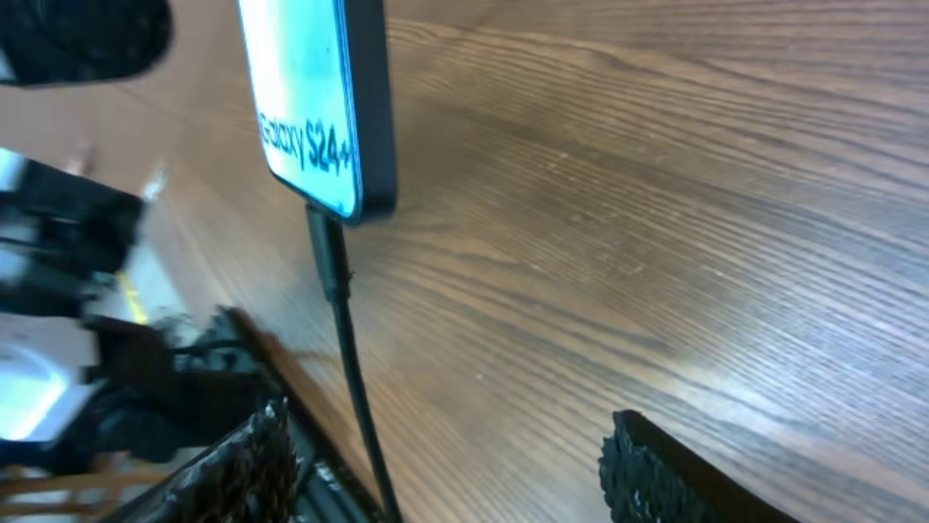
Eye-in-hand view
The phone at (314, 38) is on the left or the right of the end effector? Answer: Left.
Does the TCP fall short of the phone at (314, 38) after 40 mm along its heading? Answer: Nope.
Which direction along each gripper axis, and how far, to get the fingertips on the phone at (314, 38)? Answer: 25 mm to the left, 72 mm up and 17 mm forward.
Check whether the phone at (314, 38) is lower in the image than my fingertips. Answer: Nope.
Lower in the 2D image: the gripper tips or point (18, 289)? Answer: The gripper tips.
